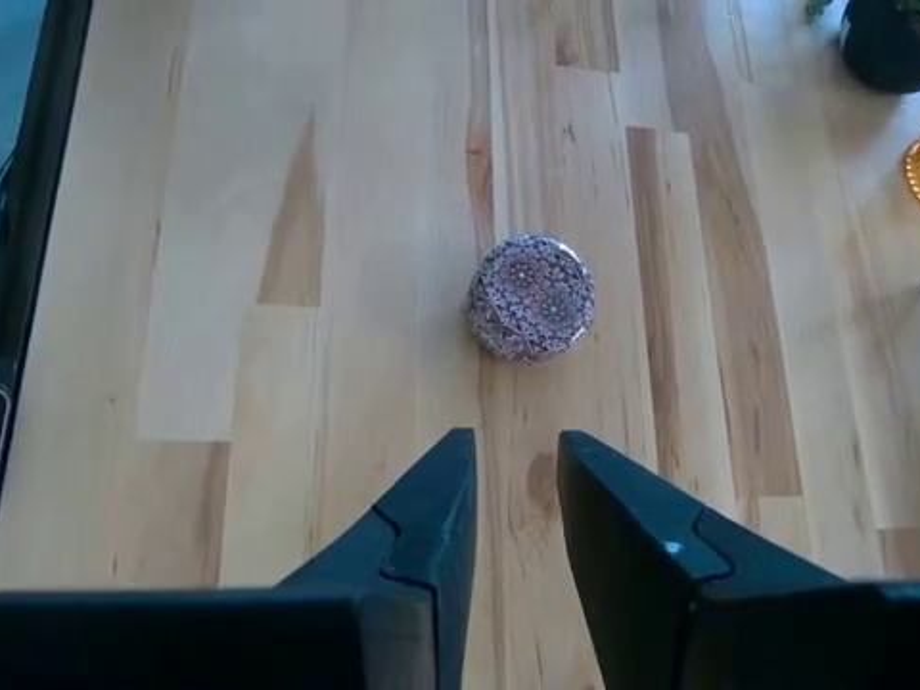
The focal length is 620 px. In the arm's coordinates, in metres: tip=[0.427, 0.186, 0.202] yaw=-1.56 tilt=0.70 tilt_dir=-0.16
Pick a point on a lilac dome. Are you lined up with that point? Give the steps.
Lilac dome: pixel (529, 296)
Spot straight below the gripper: (431, 518)
Error right in the image ≈ 0.043 m
Error up in the image ≈ 0.104 m
Image right, in the arm's axes = (cos(yaw), sin(yaw)) = (cos(-1.56), sin(-1.56)) = (0.011, -1.000)
Image up, in the arm's axes = (-sin(yaw), cos(yaw)) = (1.000, 0.011)
Move = error right × image right + error up × image up = 0.043 × (0.011, -1.000) + 0.104 × (1.000, 0.011) = (0.104, -0.042) m
New position = tip + move = (0.427, 0.186) + (0.104, -0.042) = (0.531, 0.144) m
Distance to move = √(0.104² + (-0.042)²) = 0.112 m
Lined up (within 0.02 m)? 0.112 ≥ 0.02, so no
